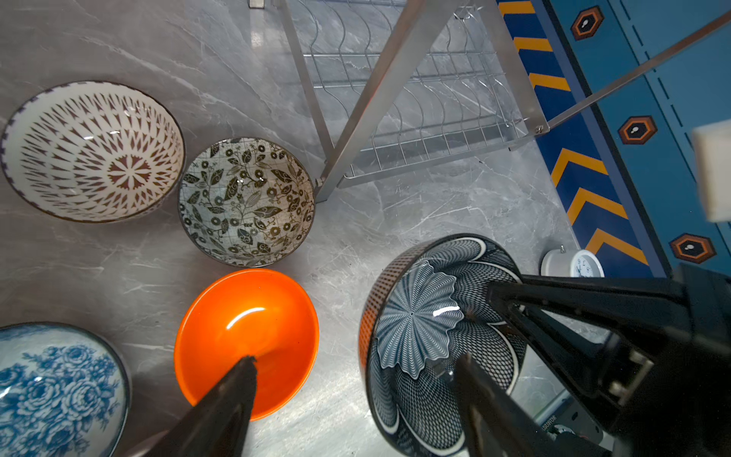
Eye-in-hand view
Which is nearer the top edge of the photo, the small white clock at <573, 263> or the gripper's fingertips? the small white clock at <573, 263>
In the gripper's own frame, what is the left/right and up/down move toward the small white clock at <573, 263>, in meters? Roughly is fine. 0.33m right and 0.14m down
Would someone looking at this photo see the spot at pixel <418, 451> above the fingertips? no
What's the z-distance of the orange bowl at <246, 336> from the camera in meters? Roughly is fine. 0.25m
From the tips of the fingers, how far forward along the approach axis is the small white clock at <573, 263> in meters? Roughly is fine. 0.26m
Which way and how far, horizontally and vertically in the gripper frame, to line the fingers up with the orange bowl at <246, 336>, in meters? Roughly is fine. 0.11m left and 0.11m down
